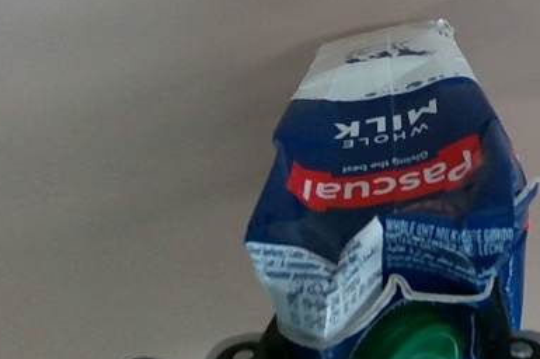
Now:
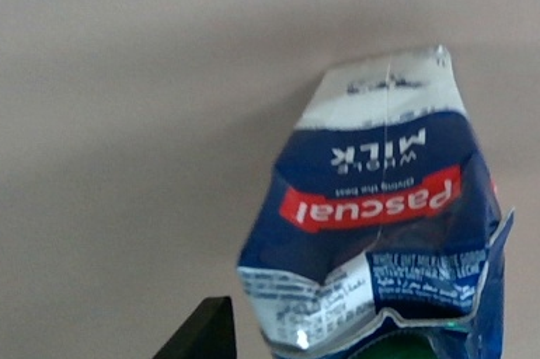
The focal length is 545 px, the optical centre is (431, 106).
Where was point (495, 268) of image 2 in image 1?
moved
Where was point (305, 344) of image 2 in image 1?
moved
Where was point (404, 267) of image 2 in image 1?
moved
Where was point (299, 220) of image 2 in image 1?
moved
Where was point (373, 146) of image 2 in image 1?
moved
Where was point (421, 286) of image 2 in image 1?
moved
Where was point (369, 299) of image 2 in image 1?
moved
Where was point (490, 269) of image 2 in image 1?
moved
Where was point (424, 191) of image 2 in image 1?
moved
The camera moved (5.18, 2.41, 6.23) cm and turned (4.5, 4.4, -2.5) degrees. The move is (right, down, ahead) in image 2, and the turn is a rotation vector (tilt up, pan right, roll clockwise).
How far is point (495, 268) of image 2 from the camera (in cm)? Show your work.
Match in image 1: it moved, so can't triangulate
Estimated depth ≈ 14.6 cm
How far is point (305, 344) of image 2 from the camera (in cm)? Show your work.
Match in image 1: it moved, so can't triangulate
Estimated depth ≈ 12.8 cm
